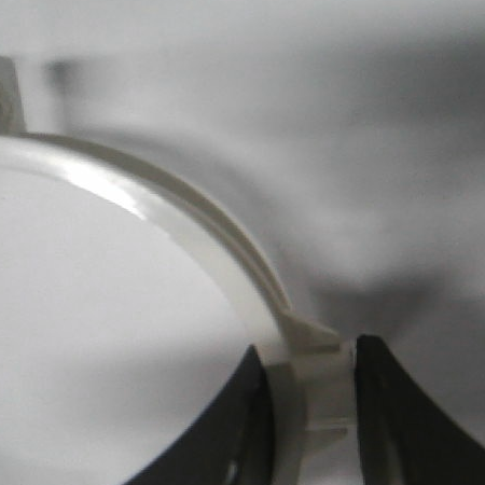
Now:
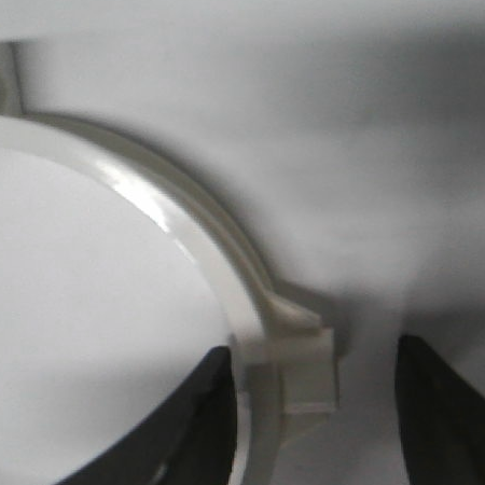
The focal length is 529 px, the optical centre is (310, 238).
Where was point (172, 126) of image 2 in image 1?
[170, 133]
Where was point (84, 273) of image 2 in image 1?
[91, 275]
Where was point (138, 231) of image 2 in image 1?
[141, 233]
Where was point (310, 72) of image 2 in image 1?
[300, 79]
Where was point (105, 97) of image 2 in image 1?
[105, 108]
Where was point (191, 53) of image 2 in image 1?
[185, 63]
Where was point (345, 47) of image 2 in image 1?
[332, 54]
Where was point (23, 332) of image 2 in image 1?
[35, 332]
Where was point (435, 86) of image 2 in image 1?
[419, 89]
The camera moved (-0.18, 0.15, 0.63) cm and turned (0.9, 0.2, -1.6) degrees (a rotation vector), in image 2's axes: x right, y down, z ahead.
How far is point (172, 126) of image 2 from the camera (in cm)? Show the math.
Same point in image 1: (170, 133)
Lens distortion: small
With the camera's turn undone = (170, 133) rotated by (-0.9, -0.2, 1.6) degrees = (171, 138)
Parallax in y = 138 - 126 = 12 px
Pixels from centre = 138 - 238 = -100 px
Depth = (focal length × move down - pixels from centre × move ahead) / parallax = (529 × 0.15 - (-100) × 0.63) / 12 = (79.35 - (-63)) / 12 = 142.35 / 12 = 11.9 cm
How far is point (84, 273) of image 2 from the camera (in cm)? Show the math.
Same point in image 1: (91, 275)
Lens distortion: small
With the camera's turn undone = (91, 275) rotated by (-0.9, -0.2, 1.6) degrees = (88, 277)
Parallax in x = 88 - 84 = 4 px, too small to triangulate
Depth ≈ 12.6 cm
